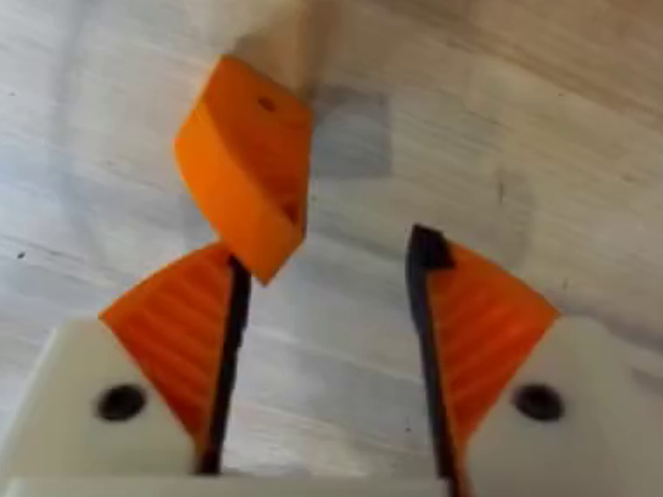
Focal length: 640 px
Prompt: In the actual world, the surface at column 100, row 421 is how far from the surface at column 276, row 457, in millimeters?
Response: About 194 mm, straight-line.

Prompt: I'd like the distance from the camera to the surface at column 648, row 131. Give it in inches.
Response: The surface at column 648, row 131 sits about 10.8 in away.

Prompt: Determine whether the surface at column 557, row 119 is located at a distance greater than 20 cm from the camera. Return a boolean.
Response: True

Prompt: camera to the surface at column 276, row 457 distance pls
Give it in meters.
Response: The camera is 0.323 m from the surface at column 276, row 457.

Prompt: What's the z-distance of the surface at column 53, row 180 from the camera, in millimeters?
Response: Approximately 255 mm.

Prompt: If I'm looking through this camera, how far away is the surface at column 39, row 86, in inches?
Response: The depth is 9.4 in.

